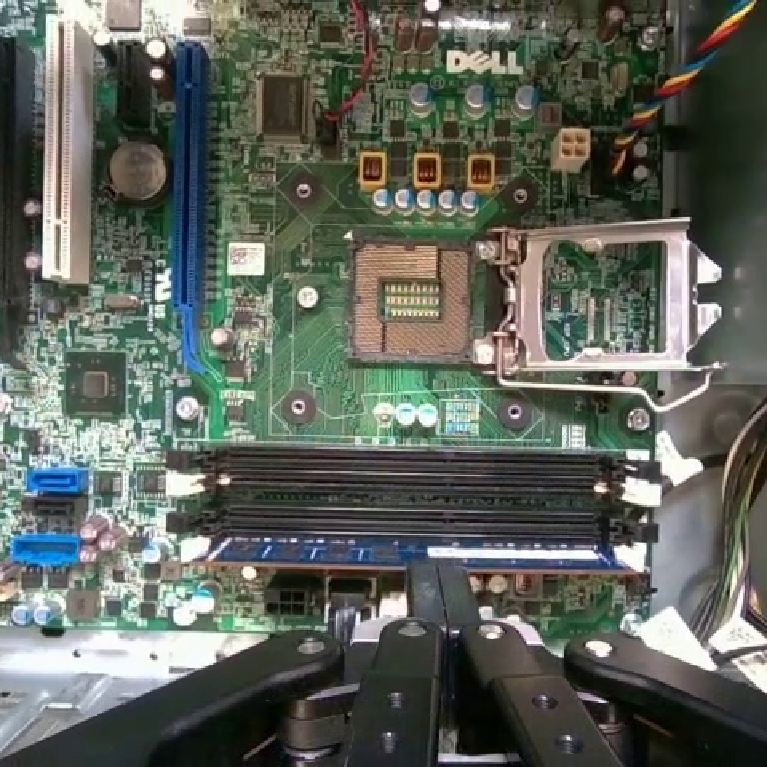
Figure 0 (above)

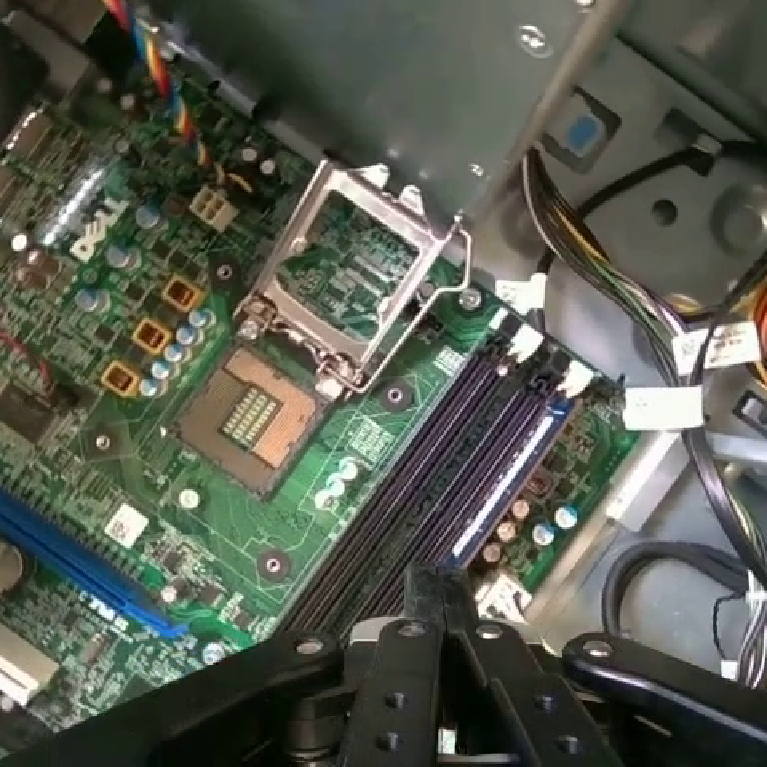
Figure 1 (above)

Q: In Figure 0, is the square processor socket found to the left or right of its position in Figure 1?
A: Right.
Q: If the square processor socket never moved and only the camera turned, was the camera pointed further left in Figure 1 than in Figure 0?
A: No.
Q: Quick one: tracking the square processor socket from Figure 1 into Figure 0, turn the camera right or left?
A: Right.
